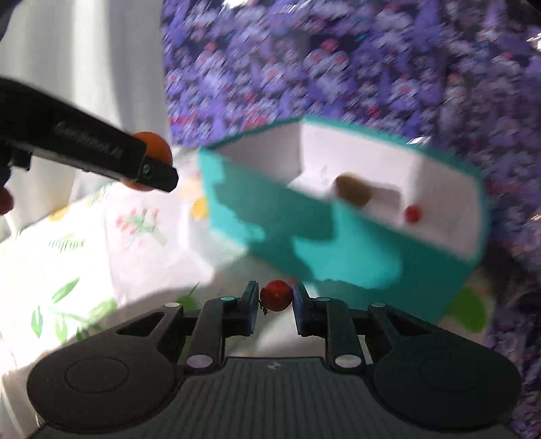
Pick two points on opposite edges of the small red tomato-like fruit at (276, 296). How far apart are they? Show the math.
Actual size: about 1.7 cm
Endpoints: (276, 280), (276, 312)
Size in the image = 312 - 280 = 32 px
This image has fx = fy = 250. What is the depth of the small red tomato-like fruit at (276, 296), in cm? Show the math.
Distance = focal length * actual size / size in the image = 250 * 1.7 / 32 = 13.3 cm
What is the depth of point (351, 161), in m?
0.374
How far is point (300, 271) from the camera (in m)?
0.247
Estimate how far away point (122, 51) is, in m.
0.316
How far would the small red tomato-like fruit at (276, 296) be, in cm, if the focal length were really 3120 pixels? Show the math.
Distance = focal length * actual size / size in the image = 3120 * 1.7 / 32 = 165.8 cm
